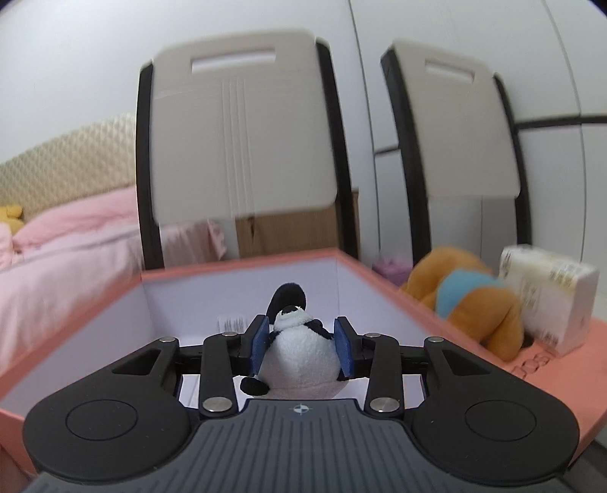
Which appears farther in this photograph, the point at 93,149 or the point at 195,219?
the point at 93,149

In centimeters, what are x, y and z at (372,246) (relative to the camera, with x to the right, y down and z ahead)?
(36.2, -4.4, 141.3)

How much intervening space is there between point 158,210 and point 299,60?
343 mm

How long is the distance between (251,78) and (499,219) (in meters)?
0.68

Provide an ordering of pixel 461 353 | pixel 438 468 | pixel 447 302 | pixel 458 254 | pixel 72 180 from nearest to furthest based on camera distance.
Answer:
pixel 438 468 < pixel 461 353 < pixel 447 302 < pixel 458 254 < pixel 72 180

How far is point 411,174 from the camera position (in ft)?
1.47

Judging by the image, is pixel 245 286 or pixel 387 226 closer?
pixel 245 286

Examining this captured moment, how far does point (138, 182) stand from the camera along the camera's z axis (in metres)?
0.39

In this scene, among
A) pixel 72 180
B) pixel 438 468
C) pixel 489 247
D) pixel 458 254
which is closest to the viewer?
pixel 438 468

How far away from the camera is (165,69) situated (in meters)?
0.38

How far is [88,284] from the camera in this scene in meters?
0.27

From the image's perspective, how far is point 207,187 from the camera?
411 millimetres

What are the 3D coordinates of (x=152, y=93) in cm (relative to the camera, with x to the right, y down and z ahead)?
(-25.4, -27.7, 38.0)

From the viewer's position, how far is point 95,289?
0.28 m

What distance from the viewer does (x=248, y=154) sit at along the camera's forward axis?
0.41m

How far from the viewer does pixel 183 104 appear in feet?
1.28

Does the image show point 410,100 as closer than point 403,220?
Yes

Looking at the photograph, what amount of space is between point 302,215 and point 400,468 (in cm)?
85.2

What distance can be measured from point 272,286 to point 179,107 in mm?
328

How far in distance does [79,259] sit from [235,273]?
228 millimetres

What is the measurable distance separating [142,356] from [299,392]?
0.244ft

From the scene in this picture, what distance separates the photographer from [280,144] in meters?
0.42

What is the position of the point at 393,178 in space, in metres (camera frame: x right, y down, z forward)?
(0.413, -0.343, 1.192)
